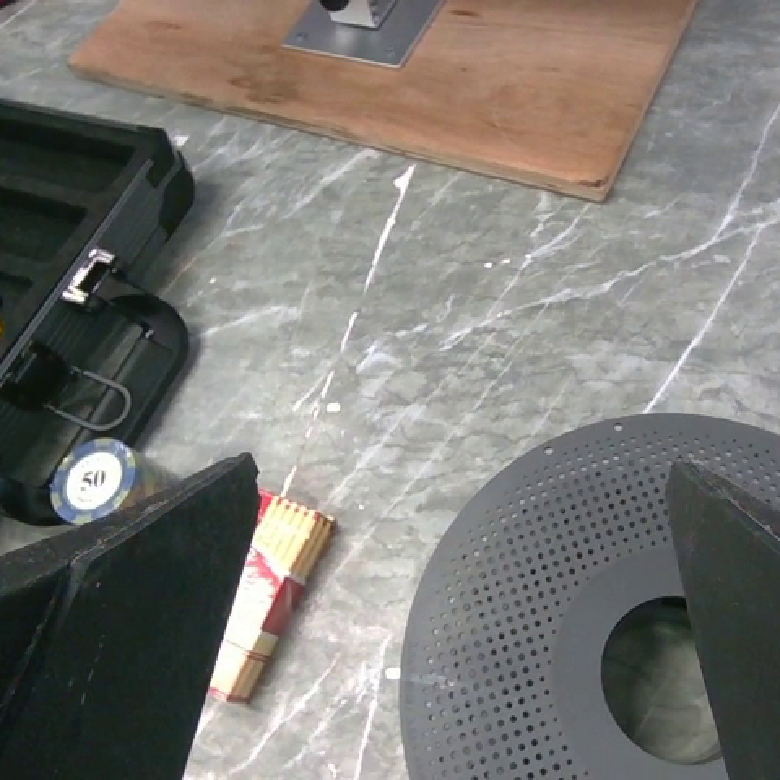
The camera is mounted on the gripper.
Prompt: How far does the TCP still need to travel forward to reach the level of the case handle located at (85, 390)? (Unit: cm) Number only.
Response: 16.3

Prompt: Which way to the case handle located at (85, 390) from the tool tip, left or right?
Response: left

